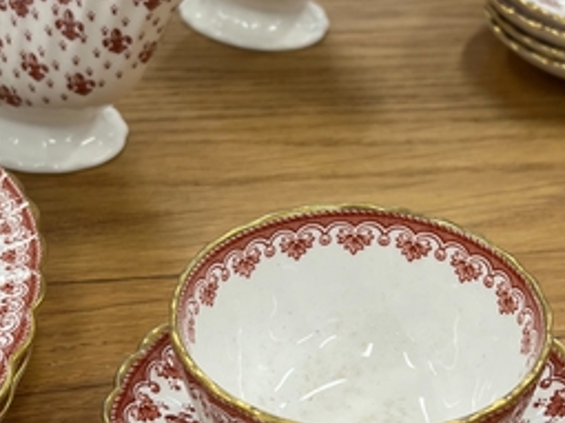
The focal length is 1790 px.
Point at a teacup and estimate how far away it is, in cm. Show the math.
Location: (353, 362)
Edges: (193, 397), (548, 317)
Size in pixels = √((548 − 193)² + (397 − 317)²) = 364 px
True size ≈ 11.2 cm
Distance = focal length × true size / size in pixels = 1790 × 11.2 / 364 = 55.1 cm
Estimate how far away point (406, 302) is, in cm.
56.3
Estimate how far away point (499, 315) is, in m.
0.539
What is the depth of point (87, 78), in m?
0.643
